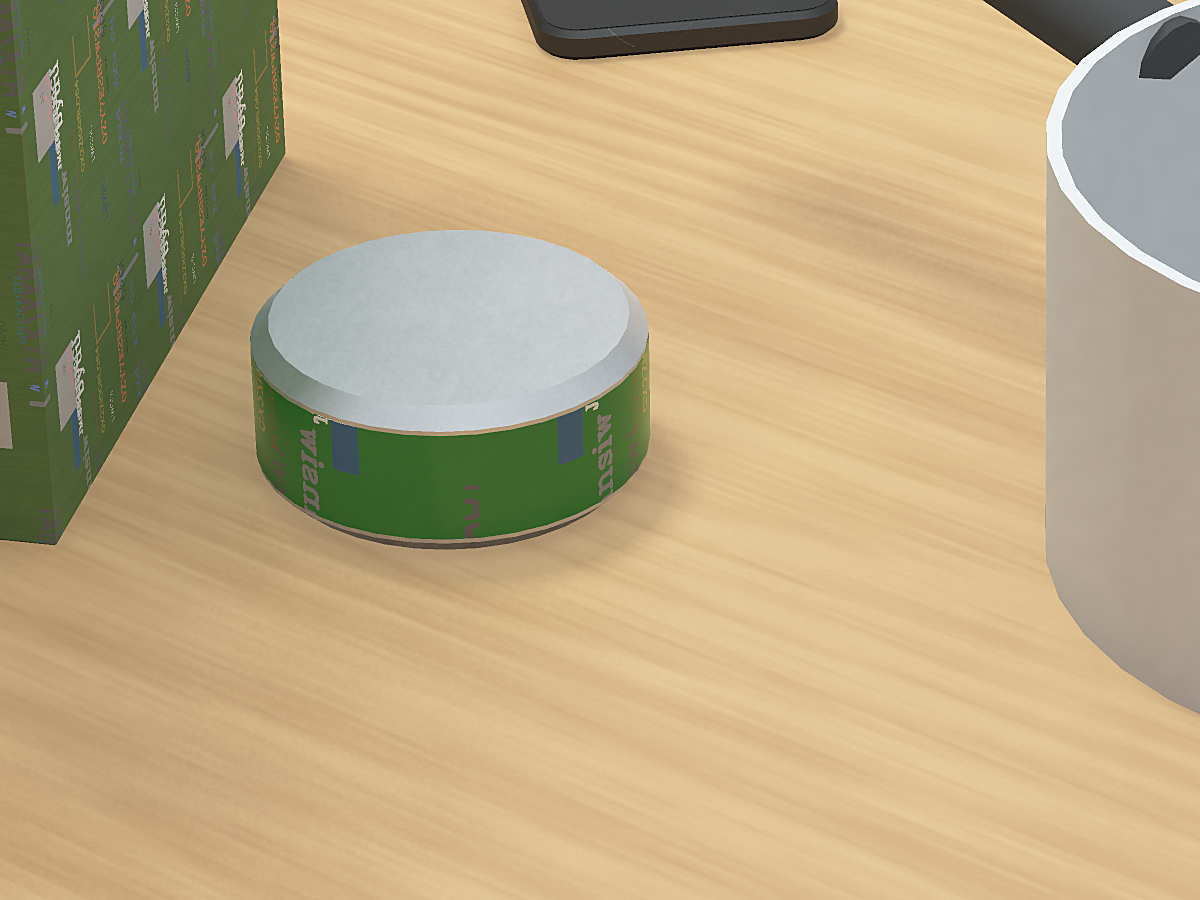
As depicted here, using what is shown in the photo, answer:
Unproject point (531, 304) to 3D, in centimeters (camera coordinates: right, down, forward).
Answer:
(-1.5, -3.1, 105.3)

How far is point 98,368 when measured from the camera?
1.055 meters

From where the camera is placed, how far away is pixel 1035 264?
1138 mm

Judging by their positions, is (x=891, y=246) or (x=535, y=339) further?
(x=891, y=246)

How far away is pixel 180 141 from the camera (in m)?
1.101

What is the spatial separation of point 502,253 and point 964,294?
0.386 feet

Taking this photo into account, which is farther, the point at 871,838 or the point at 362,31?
the point at 362,31

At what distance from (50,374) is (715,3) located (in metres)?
0.280

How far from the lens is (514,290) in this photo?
105.9cm

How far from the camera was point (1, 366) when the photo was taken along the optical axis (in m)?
1.017

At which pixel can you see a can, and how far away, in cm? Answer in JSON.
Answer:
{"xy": [451, 389], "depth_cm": 102.2}

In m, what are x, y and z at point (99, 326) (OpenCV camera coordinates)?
(-0.107, -0.026, 1.053)

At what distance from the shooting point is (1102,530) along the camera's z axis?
0.982 metres

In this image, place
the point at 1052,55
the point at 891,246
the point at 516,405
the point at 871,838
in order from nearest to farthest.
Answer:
the point at 871,838 < the point at 516,405 < the point at 891,246 < the point at 1052,55

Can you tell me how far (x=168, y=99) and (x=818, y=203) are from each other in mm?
167

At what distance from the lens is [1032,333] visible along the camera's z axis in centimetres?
111.0

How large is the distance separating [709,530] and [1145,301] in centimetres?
13.4

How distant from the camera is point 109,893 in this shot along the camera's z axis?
3.052ft
